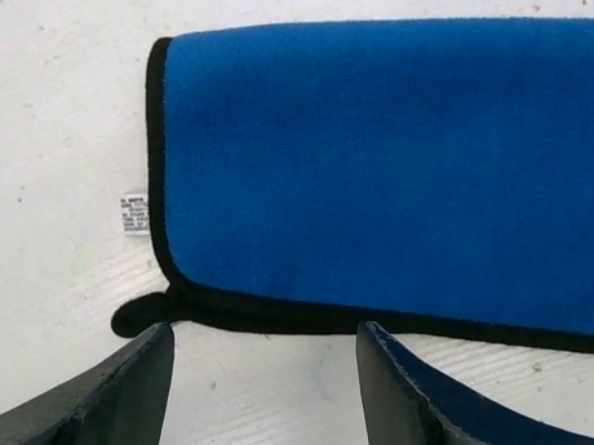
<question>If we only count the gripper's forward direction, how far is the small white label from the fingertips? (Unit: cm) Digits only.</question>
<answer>10.3</answer>
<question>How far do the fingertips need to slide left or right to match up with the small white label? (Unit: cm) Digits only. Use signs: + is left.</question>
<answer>7.0</answer>
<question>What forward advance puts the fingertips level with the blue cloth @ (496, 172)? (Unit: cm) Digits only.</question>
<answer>9.1</answer>
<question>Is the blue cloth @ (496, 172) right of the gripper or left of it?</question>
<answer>right</answer>
